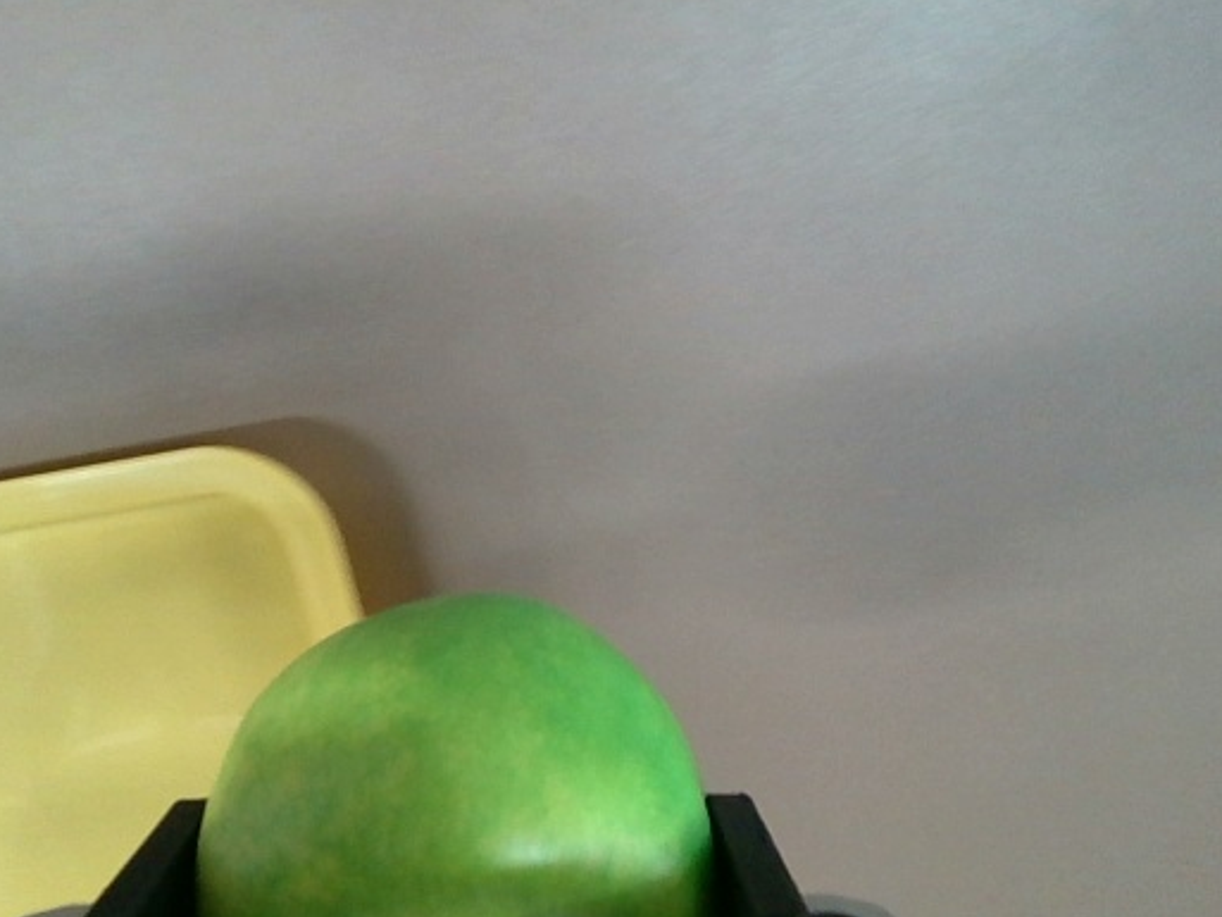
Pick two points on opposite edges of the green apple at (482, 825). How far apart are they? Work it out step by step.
Real size ≈ 7.3 cm
Edge pixels: (203, 825), (706, 825)
Apparent size = 706 - 203 = 503 px
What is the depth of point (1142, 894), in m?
0.339
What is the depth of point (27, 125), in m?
0.272
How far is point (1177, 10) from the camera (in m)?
0.243
